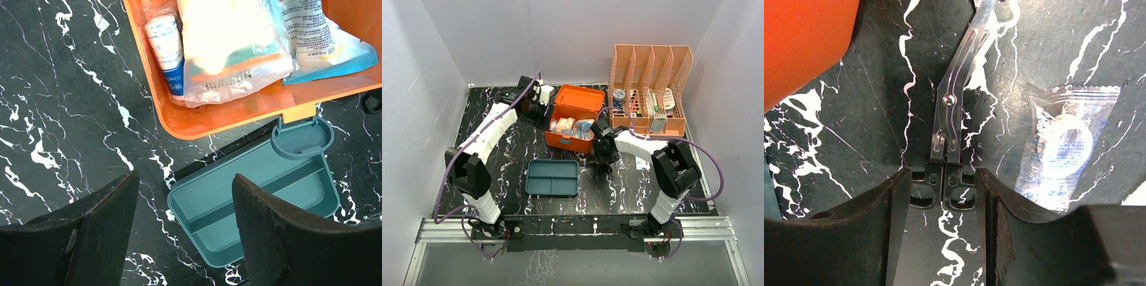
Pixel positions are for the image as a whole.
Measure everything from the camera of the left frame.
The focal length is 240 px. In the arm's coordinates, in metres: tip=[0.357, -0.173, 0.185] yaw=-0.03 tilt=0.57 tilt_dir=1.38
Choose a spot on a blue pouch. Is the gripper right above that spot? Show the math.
Blue pouch: pixel (316, 36)
Where the gripper would land: (173, 120)
Gap right in the picture ≈ 0.135 m
Gap up in the picture ≈ 0.095 m
Picture right, in the arm's axes = (cos(yaw), sin(yaw)) = (cos(-0.03), sin(-0.03)) = (1.000, -0.030)
Picture up, in the arm's axes = (-sin(yaw), cos(yaw)) = (0.030, 1.000)
Move = gap right × picture right + gap up × picture up = 0.135 × (1.000, -0.030) + 0.095 × (0.030, 1.000) = (0.138, 0.091) m
Target = tip + move = (0.357, -0.173) + (0.138, 0.091) = (0.495, -0.082) m
Distance to move = √(0.138² + 0.091²) = 0.165 m
Lined up (within 0.02 m)? 0.165 ≥ 0.02, so no
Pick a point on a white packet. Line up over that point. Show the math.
White packet: pixel (233, 47)
Where the gripper would land: (173, 120)
Gap right in the picture ≈ 0.049 m
Gap up in the picture ≈ 0.082 m
Picture right, in the arm's axes = (cos(yaw), sin(yaw)) = (cos(-0.03), sin(-0.03)) = (1.000, -0.030)
Picture up, in the arm's axes = (-sin(yaw), cos(yaw)) = (0.030, 1.000)
Move = gap right × picture right + gap up × picture up = 0.049 × (1.000, -0.030) + 0.082 × (0.030, 1.000) = (0.051, 0.081) m
Target = tip + move = (0.357, -0.173) + (0.051, 0.081) = (0.408, -0.092) m
Distance to move = √(0.051² + 0.081²) = 0.096 m
Lined up already (within 0.02 m)? 0.096 ≥ 0.02, so no
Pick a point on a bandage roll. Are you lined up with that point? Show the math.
Bandage roll: pixel (164, 54)
Where the gripper would land: (173, 120)
Gap right in the picture ≈ -0.009 m
Gap up in the picture ≈ 0.079 m
Picture right, in the arm's axes = (cos(yaw), sin(yaw)) = (cos(-0.03), sin(-0.03)) = (1.000, -0.030)
Picture up, in the arm's axes = (-sin(yaw), cos(yaw)) = (0.030, 1.000)
Move = gap right × picture right + gap up × picture up = -0.009 × (1.000, -0.030) + 0.079 × (0.030, 1.000) = (-0.007, 0.079) m
Target = tip + move = (0.357, -0.173) + (-0.007, 0.079) = (0.350, -0.094) m
Distance to move = √((-0.007)² + 0.079²) = 0.079 m
Lined up (within 0.02 m)? 0.079 ≥ 0.02, so no
